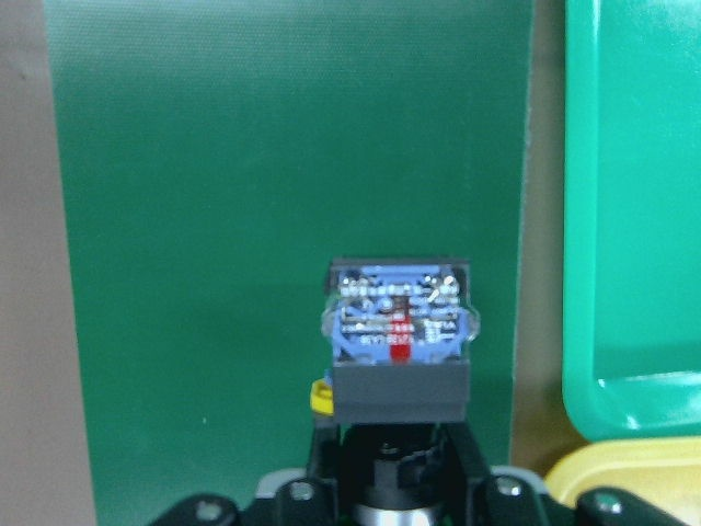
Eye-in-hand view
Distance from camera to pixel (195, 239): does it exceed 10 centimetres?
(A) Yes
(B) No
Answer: (A) Yes
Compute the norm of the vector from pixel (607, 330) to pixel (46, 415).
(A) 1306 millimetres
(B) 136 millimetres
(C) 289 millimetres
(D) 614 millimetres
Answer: (C) 289 millimetres
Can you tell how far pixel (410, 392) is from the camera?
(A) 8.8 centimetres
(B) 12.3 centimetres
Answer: (B) 12.3 centimetres
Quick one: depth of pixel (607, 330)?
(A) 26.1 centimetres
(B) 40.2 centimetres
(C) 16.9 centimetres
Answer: (A) 26.1 centimetres
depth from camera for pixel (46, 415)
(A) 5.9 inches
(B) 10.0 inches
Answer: (B) 10.0 inches
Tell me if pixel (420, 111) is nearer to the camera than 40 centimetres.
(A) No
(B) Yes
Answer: (B) Yes
